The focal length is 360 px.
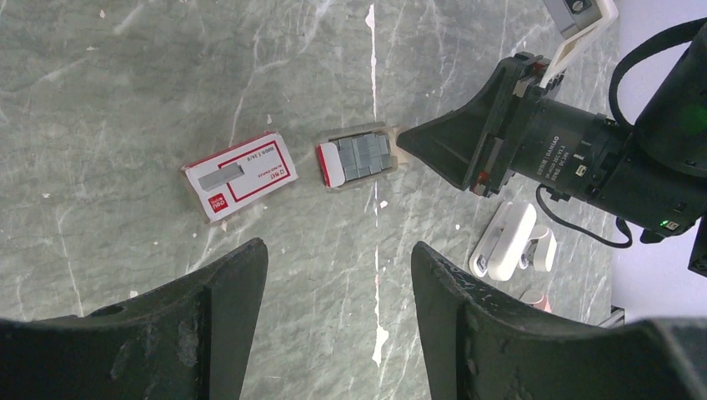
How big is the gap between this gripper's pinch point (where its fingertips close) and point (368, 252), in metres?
0.178

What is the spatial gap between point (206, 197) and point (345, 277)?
0.139m

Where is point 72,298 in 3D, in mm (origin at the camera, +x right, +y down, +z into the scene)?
(-156, 54, 198)

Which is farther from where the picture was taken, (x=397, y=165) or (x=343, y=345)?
(x=397, y=165)

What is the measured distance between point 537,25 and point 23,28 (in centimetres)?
53.9

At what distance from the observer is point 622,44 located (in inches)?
26.70

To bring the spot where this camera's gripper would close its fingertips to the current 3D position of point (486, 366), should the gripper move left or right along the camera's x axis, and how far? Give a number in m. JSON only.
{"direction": "right", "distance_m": 0.031}

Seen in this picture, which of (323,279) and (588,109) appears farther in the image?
(588,109)

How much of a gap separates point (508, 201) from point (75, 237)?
441mm

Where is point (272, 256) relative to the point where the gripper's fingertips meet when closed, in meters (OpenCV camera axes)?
(-0.054, 0.023, 0.119)

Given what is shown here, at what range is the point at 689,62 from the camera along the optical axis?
0.172 metres

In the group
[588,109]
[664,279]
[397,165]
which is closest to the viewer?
[397,165]

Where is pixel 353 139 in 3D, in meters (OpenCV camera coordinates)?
(0.001, -0.053, 0.304)

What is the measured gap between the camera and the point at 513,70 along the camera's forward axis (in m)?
0.228

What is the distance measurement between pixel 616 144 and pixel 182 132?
27.6cm

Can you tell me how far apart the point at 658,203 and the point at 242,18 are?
0.962 feet

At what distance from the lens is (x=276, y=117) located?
266mm

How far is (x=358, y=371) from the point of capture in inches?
12.70

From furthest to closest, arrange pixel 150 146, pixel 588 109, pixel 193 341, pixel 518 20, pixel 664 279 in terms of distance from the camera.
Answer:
pixel 664 279
pixel 588 109
pixel 518 20
pixel 150 146
pixel 193 341

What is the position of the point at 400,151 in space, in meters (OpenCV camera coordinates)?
(0.045, -0.048, 0.340)

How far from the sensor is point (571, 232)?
57.6 centimetres

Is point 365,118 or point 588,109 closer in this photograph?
point 365,118

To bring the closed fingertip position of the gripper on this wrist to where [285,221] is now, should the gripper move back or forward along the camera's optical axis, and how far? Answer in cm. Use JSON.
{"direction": "forward", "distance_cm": 12.4}

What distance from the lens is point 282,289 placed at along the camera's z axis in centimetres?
27.4

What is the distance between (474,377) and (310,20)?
0.278 metres

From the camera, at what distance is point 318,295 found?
0.294m

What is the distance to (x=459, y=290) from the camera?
3.54 inches
